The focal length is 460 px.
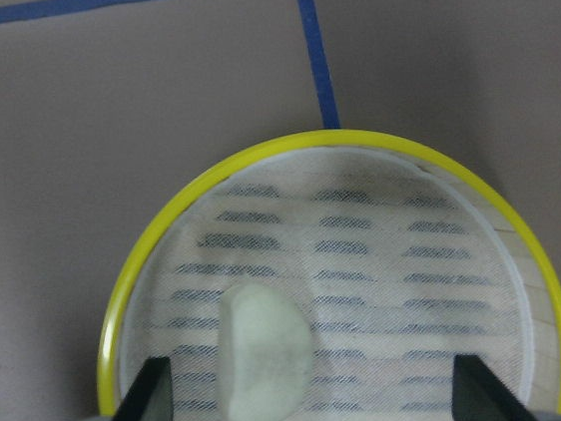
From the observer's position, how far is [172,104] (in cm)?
25.9

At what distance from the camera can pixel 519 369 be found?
0.257m

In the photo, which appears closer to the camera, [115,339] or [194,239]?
[115,339]

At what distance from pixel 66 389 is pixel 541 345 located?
10.10 inches

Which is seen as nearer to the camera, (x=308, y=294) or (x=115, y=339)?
(x=115, y=339)

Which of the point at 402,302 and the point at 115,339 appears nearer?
the point at 115,339

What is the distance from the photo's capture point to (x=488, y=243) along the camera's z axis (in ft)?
0.846

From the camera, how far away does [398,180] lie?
25.2cm

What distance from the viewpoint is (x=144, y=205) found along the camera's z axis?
0.845 ft

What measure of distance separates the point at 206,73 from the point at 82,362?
175mm

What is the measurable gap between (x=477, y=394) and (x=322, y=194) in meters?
0.138

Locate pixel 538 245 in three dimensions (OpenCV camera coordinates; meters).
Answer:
(0.128, 0.018, 0.231)

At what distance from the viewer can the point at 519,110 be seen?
28.8 centimetres

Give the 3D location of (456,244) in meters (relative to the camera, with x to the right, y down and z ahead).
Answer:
(0.098, 0.019, 0.258)

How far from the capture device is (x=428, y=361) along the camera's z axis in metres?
0.258

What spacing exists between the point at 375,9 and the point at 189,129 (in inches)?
5.23

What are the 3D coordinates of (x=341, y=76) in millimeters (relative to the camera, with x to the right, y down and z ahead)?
(36, -80, 272)

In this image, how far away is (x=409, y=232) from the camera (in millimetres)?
257

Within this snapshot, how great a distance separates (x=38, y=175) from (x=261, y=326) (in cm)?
14.6

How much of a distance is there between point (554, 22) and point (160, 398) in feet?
1.029

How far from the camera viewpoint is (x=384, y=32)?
0.275 m
